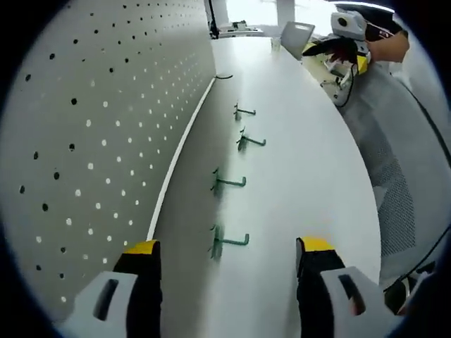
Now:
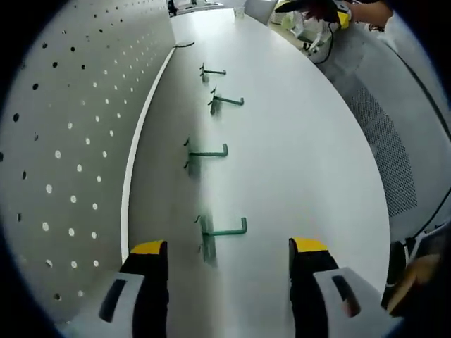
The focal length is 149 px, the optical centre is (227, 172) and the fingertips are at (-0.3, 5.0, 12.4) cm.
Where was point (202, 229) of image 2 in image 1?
[215, 236]
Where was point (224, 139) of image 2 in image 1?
[245, 173]
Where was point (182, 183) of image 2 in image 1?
[207, 200]
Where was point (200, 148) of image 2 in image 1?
[225, 177]
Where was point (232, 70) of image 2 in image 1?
[261, 110]
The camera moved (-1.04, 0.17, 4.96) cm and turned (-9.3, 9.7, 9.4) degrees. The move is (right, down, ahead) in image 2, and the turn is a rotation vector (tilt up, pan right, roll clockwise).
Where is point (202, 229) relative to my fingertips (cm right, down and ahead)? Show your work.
In image 1: (215, 236)
Lens distortion: too large to triangulate
Depth by eye ≈ 13.1 cm
Right of the camera ≈ -2.3 cm
Down from the camera ≈ 5.4 cm
From the fingertips = (right, down, depth) - fingertips = (-2.3, 5.4, 13.1) - (-0.3, 5.0, 12.4) = (-2.0, 0.4, 0.7) cm
Is that point where the fingertips would close? maybe
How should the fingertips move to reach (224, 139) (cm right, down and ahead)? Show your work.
In image 1: (245, 173)
Lens distortion: small
Without the rotation = (245, 173) rotated by (9.3, -9.7, -9.4) degrees = (218, 148)
Shift in y = 148 - 139 = 9 px, too small to triangulate
Depth by eye ≈ 16.6 cm
Right of the camera = (x - centre x) · depth / focal length = (224 - 227) · 16.6 / 149 = -0.3 cm
Down from the camera = (y - centre y) · depth / focal length = (139 - 172) · 16.6 / 149 = -3.7 cm
From the fingertips = (right, down, depth) - fingertips = (-0.3, -3.7, 16.6) - (-0.3, 5.0, 12.4) = (0.0, -8.7, 4.2) cm
Is that point where the fingertips would close? no
